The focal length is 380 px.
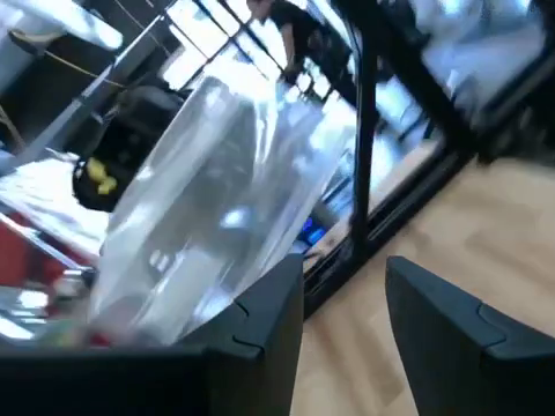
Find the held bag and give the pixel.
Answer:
(207, 220)

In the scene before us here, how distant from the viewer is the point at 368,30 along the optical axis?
463mm

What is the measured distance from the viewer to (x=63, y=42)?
3790 millimetres

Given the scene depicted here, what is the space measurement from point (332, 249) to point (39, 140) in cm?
374.8

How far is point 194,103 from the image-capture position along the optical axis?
0.916 ft

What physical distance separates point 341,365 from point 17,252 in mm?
2749

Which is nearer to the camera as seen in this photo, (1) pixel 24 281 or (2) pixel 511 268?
(2) pixel 511 268

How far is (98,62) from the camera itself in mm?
3919

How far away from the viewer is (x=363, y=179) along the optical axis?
1.688ft

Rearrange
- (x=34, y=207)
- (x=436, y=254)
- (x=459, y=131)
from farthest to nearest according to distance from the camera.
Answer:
(x=34, y=207), (x=459, y=131), (x=436, y=254)

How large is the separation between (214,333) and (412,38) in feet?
1.658

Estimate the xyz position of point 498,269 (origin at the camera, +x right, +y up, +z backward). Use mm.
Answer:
(226, -63, -359)

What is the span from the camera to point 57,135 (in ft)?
11.930

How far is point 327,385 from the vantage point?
433 millimetres

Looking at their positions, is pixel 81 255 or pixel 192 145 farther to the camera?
pixel 81 255

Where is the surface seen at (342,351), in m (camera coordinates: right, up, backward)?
(0.082, -0.178, -0.456)

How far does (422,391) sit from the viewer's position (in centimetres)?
7.8

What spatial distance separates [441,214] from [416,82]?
18.1 cm
